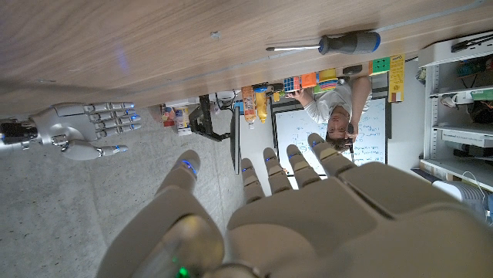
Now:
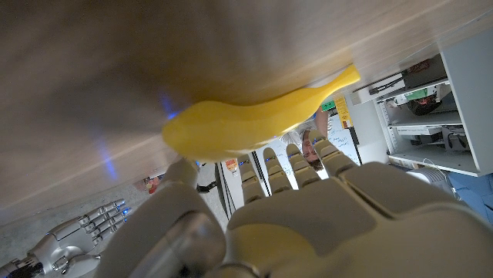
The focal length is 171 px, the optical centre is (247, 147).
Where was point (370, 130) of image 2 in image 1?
[409, 126]
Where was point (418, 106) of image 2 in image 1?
[483, 110]
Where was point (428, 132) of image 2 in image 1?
[483, 143]
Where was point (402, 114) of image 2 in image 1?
[456, 117]
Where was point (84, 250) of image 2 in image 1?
[85, 137]
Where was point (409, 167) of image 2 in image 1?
[440, 178]
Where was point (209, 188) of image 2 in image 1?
[222, 137]
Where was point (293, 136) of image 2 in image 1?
[321, 109]
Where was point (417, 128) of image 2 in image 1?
[471, 136]
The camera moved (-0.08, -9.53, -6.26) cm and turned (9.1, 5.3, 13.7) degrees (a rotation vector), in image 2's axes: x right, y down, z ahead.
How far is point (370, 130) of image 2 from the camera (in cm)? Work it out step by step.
Same point in image 1: (409, 126)
Lens distortion: small
Without the rotation = (409, 126) rotated by (-9.1, -5.3, -13.7) degrees = (373, 121)
Disparity in y = 121 − 130 = -9 px, too small to triangulate
Estimated depth ≈ 218.4 cm
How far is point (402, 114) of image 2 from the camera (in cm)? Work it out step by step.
Same point in image 1: (456, 117)
Lens distortion: small
Without the rotation = (456, 117) rotated by (-9.1, -5.3, -13.7) degrees = (407, 105)
Disparity in y = 105 − 114 = -9 px, too small to triangulate
Estimated depth ≈ 194.2 cm
